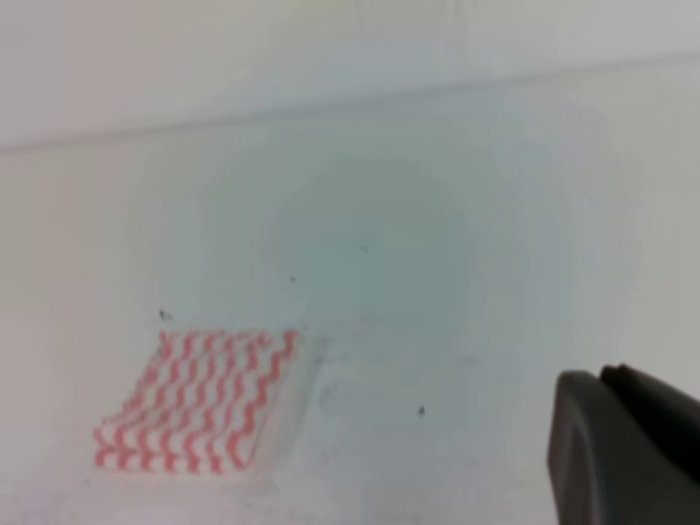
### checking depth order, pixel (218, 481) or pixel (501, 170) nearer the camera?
Pixel (218, 481).

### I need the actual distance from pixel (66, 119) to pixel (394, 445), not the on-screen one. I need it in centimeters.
About 53.1 centimeters.

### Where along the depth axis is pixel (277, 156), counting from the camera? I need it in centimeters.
About 58.0 centimeters.

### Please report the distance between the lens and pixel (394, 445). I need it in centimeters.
About 31.4 centimeters.

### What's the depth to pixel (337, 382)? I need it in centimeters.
About 35.3 centimeters.

